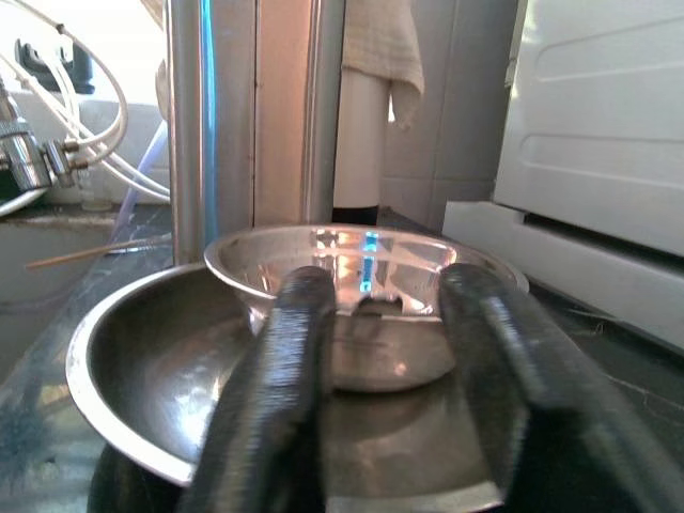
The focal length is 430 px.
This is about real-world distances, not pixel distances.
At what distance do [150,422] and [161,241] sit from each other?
0.862 ft

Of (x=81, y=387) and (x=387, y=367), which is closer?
(x=81, y=387)

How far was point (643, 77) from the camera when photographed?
1.074ft

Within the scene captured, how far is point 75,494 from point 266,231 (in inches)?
6.09

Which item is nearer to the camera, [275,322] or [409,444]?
[275,322]

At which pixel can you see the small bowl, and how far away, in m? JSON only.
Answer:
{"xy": [363, 273], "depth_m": 0.243}

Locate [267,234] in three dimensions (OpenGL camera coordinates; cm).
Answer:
(-4.3, 1.0, -24.8)

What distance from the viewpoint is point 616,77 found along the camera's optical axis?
0.349m

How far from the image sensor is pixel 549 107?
1.356ft

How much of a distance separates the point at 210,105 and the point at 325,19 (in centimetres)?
8.7

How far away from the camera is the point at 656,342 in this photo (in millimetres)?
273

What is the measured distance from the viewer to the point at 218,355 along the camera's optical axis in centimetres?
19.5

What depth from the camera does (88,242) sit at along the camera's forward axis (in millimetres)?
466

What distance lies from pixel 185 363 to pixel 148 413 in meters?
0.035

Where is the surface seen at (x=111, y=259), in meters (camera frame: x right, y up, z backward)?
(-0.184, -0.007, -0.334)

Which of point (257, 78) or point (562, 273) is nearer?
point (257, 78)

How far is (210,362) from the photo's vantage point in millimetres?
191

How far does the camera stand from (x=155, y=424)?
14.8 cm
